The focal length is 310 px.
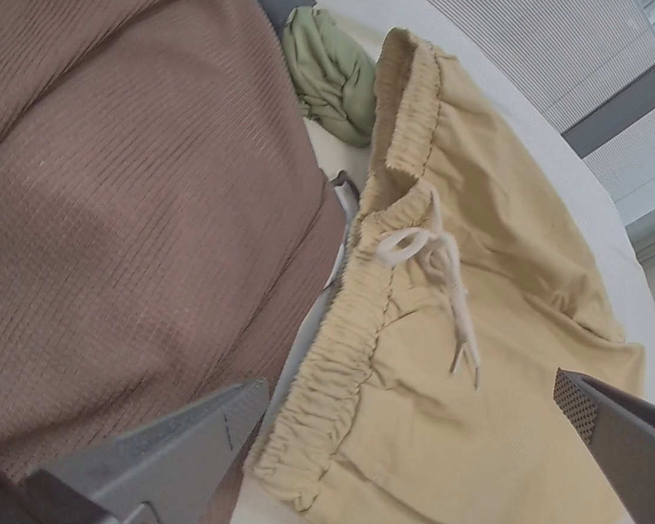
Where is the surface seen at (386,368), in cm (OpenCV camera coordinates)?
(2.7, 5.2, 14.6)

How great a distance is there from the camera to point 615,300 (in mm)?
429

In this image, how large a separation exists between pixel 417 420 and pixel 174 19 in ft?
0.74

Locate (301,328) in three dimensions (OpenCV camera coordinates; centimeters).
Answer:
(-1.2, 3.0, 14.2)

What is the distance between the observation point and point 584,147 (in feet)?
3.29

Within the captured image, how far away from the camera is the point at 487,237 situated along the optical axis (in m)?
0.20

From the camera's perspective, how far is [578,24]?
69.2 cm

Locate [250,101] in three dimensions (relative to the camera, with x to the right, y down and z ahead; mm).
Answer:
(-41, -78, 143)

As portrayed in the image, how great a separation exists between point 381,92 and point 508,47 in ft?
3.87

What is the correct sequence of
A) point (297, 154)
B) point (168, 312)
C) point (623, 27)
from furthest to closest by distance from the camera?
point (623, 27) > point (297, 154) > point (168, 312)

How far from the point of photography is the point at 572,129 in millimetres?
1053

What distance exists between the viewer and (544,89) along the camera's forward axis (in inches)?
37.42

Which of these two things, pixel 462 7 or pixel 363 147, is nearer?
pixel 363 147

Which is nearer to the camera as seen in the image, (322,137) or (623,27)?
(322,137)

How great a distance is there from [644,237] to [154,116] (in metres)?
2.11

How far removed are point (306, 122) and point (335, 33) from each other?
2.98 inches

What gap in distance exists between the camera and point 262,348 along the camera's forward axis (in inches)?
4.71

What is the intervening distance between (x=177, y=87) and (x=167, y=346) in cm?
10.1

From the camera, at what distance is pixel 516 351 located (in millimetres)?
217

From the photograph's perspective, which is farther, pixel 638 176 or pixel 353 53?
pixel 638 176

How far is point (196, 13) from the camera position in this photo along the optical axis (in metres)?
0.12

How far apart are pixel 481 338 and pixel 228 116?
0.685 feet

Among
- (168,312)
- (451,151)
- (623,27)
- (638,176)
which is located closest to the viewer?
(168,312)
